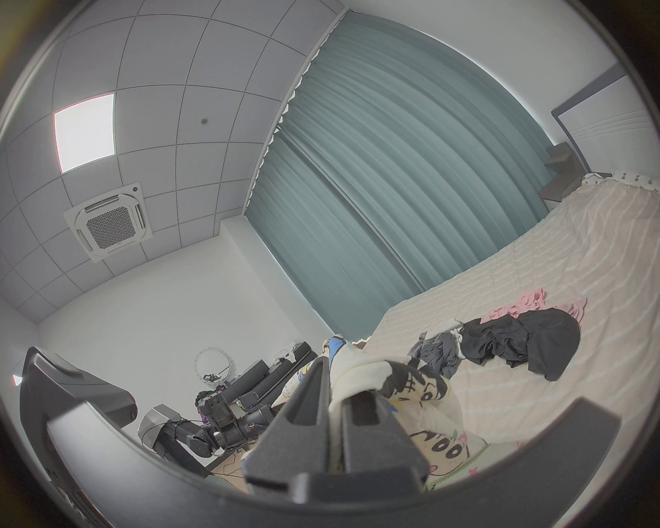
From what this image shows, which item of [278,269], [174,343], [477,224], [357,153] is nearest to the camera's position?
[477,224]

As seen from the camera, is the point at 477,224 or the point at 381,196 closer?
the point at 477,224

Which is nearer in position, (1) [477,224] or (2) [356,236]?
(1) [477,224]

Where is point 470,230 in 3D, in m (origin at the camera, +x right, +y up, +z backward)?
(1.130, 0.275, -1.188)

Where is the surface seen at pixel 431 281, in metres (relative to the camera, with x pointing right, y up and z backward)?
(0.969, -0.157, -1.541)

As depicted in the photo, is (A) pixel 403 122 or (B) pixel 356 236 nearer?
(A) pixel 403 122

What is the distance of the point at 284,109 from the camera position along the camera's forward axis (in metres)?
1.712

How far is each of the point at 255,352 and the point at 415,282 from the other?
2.299 metres

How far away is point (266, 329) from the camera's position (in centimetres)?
254.8

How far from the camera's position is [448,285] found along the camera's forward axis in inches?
44.38

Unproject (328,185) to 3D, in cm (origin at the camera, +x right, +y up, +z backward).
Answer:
(-1.1, 84.4, -181.0)

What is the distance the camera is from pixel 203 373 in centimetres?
178.9

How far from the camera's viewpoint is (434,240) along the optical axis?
1400mm

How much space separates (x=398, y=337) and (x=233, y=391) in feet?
6.391

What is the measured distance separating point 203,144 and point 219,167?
43.3cm

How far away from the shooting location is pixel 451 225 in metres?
1.270

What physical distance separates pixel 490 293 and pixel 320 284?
2.023 metres

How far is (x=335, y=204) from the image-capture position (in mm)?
1856

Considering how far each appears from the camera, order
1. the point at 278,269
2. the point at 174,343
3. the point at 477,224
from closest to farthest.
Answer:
the point at 477,224
the point at 174,343
the point at 278,269

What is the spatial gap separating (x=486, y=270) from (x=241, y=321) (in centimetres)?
287.3

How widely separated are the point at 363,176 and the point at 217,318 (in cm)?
262.6

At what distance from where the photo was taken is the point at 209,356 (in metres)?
1.949

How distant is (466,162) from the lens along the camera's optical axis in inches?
39.87
